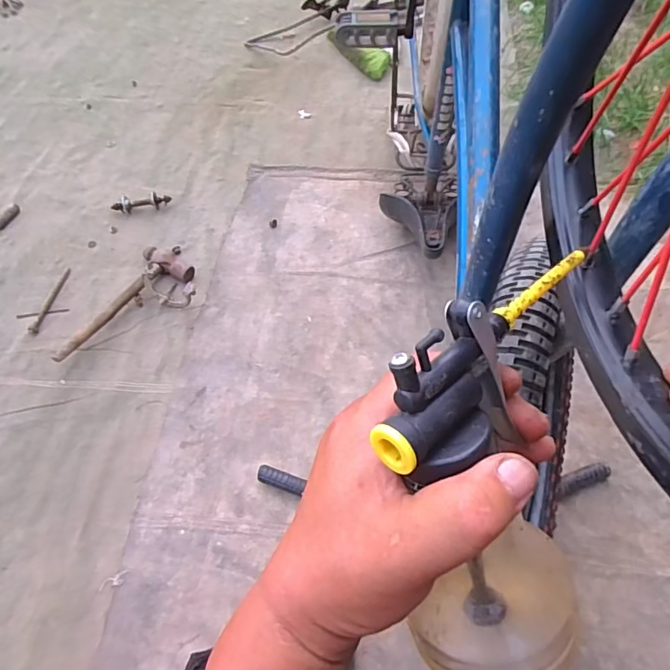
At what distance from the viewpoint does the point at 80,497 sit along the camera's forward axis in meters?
0.817

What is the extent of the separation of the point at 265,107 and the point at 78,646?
4.031ft

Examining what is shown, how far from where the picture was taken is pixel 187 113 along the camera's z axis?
4.318 feet

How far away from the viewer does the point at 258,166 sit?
48.07 inches

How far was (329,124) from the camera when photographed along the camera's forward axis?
1283 millimetres

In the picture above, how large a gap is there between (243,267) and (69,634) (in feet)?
2.314

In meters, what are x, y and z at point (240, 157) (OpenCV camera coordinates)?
(-0.237, -0.443, 1.241)

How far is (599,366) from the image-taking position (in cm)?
23.7

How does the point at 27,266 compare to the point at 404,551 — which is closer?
the point at 404,551

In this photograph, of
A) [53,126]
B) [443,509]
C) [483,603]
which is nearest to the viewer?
[443,509]

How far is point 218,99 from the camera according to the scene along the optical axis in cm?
134.4

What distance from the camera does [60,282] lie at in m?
1.044

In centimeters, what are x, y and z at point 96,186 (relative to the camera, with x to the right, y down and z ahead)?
(-56.8, -35.4, 118.3)

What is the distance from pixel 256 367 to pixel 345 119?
74.7 centimetres

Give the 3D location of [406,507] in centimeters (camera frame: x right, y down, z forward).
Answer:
(2.6, 6.3, 18.3)

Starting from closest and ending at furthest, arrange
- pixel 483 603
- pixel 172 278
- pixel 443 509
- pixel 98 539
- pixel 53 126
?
pixel 443 509
pixel 483 603
pixel 98 539
pixel 172 278
pixel 53 126

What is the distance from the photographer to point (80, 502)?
813 millimetres

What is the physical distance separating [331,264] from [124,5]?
120.6cm

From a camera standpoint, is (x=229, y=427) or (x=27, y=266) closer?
(x=229, y=427)

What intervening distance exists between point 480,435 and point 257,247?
97.9cm

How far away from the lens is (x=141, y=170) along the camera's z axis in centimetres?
121.7

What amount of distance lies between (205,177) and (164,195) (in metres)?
0.121

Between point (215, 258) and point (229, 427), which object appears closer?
point (229, 427)
